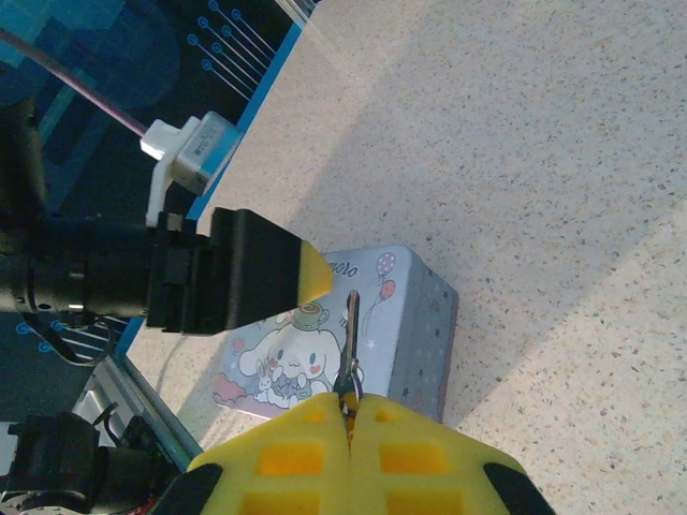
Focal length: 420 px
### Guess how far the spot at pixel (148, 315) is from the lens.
approx. 203 millimetres

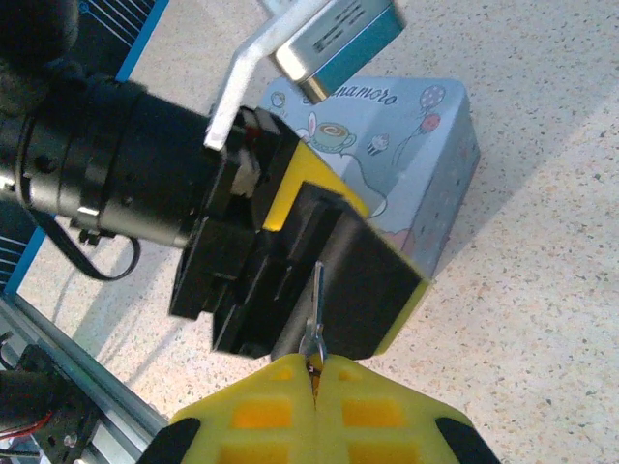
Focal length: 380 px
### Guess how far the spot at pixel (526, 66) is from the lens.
approx. 295 millimetres

